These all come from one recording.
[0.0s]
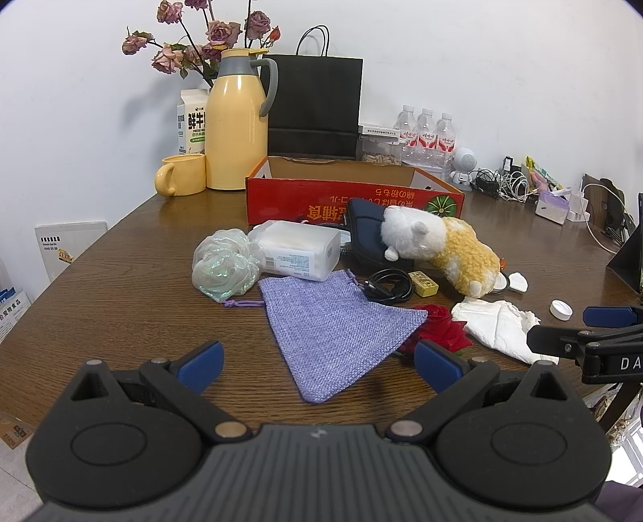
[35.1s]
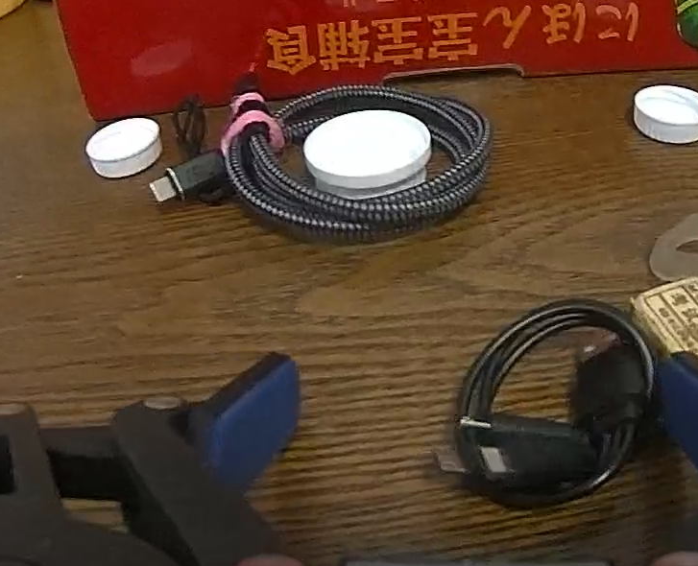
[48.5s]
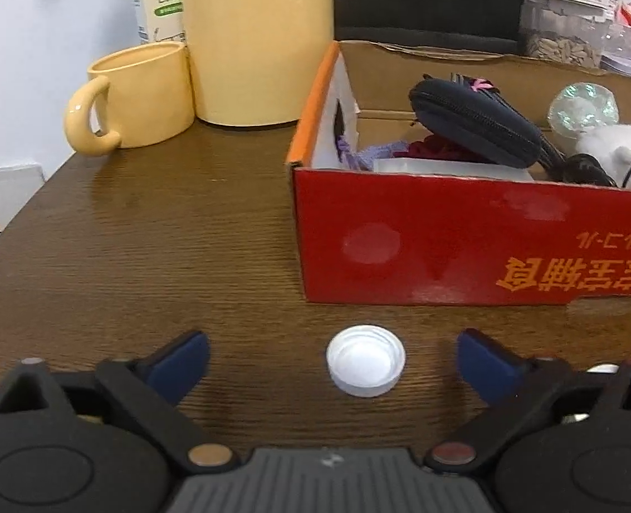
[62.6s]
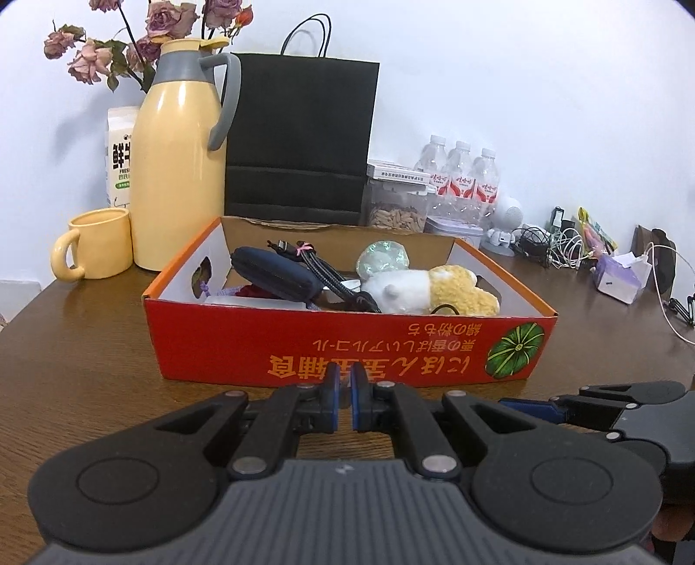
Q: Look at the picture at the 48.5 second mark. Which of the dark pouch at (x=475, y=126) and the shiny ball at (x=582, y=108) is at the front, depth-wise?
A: the dark pouch
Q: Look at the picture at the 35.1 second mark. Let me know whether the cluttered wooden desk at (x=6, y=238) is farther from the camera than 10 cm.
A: yes
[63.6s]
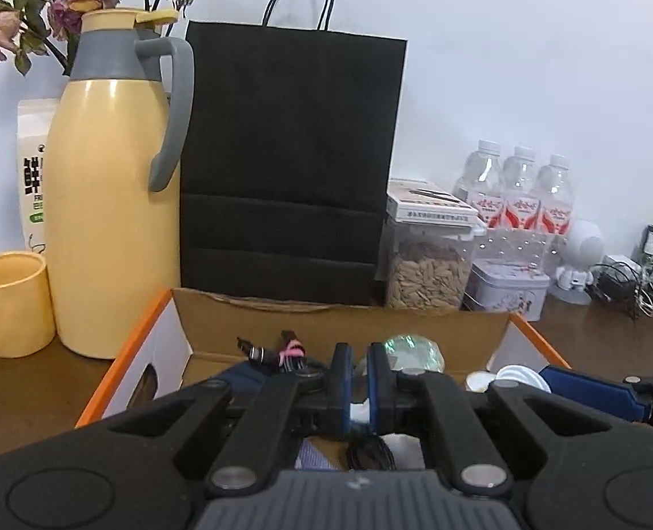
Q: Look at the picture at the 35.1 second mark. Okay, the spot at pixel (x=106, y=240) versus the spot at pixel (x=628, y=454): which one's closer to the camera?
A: the spot at pixel (x=628, y=454)
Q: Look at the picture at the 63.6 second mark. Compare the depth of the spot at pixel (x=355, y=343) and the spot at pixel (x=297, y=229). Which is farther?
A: the spot at pixel (x=297, y=229)
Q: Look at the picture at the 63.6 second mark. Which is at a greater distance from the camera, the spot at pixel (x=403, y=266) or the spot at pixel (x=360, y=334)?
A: the spot at pixel (x=403, y=266)
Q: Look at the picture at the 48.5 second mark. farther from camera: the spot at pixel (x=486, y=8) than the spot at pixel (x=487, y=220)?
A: yes
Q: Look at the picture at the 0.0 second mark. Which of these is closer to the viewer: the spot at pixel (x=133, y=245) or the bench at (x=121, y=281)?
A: the bench at (x=121, y=281)
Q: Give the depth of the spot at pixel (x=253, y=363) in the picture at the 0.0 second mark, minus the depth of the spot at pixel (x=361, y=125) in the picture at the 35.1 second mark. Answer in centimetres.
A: -3.8 cm
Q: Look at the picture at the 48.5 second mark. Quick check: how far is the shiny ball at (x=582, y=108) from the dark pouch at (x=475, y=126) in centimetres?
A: 17.0 cm
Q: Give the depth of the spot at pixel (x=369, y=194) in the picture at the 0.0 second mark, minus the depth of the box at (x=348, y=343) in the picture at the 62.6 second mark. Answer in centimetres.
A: 19.2 cm
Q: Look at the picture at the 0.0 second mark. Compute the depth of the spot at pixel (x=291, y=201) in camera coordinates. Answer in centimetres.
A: 41.1 cm
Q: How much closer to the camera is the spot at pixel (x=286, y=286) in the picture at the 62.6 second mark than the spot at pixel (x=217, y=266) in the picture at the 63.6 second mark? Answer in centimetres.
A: 25.4 cm
